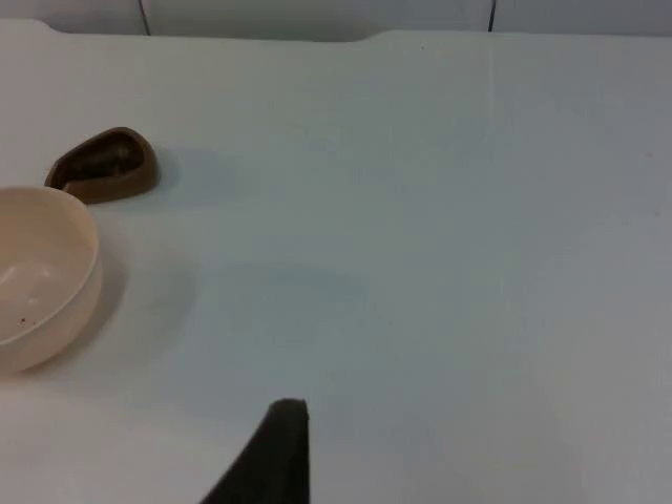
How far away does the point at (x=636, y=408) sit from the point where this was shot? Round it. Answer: 41 cm
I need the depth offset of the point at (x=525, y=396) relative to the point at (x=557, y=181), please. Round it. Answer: -13 cm
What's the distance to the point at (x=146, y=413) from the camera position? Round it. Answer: 43 cm
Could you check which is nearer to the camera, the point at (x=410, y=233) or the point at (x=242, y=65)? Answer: the point at (x=410, y=233)
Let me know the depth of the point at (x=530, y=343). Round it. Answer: 45 cm
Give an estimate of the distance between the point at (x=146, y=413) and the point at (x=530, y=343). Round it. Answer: 27 cm
